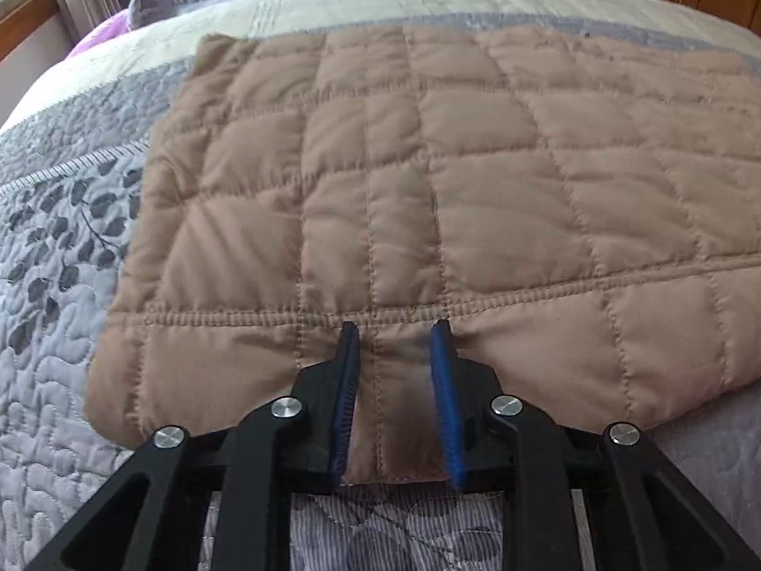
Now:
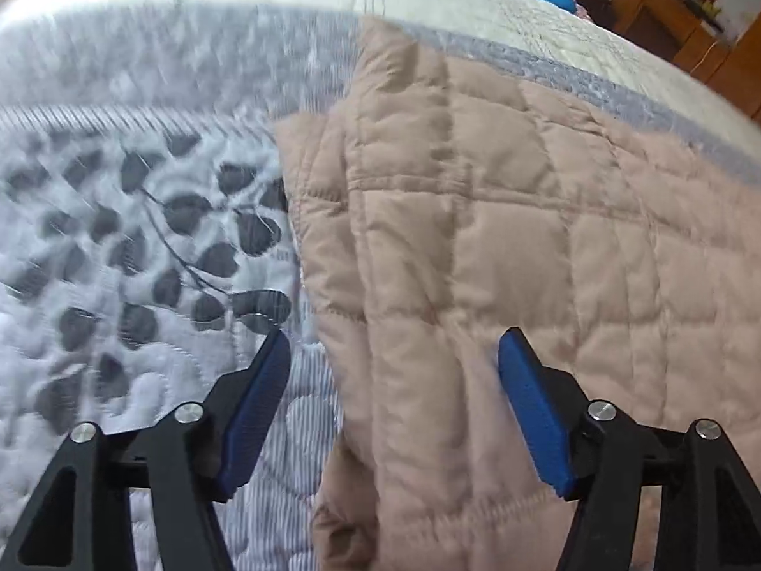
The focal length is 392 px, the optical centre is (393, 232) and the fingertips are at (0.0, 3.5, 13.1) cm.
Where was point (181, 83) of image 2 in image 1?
[112, 131]
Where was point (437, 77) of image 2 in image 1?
[239, 56]
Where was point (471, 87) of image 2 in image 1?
[267, 52]
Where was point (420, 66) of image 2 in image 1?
[229, 54]
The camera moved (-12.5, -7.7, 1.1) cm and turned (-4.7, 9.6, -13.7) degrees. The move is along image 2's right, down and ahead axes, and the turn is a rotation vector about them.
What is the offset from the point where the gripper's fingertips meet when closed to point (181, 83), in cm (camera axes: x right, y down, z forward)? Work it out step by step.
Same point in image 1: (112, 131)
Lens distortion: too large to triangulate
Depth by eye ≈ 21.0 cm
Right of the camera ≈ -13.5 cm
Down from the camera ≈ -9.5 cm
Offset = (right, down, depth) - fingertips = (-13.5, -9.5, 21.0) - (0.0, 3.5, 13.1) = (-13.5, -13.0, 7.9) cm
Between the fingers? no
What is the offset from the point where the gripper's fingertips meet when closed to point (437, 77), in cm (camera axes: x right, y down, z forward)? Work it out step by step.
Same point in image 1: (239, 56)
Lens distortion: too large to triangulate
Depth by eye ≈ 18.6 cm
Right of the camera ≈ 2.2 cm
Down from the camera ≈ -7.8 cm
Offset = (right, down, depth) - fingertips = (2.2, -7.8, 18.6) - (0.0, 3.5, 13.1) = (2.2, -11.3, 5.5) cm
Between the fingers? no
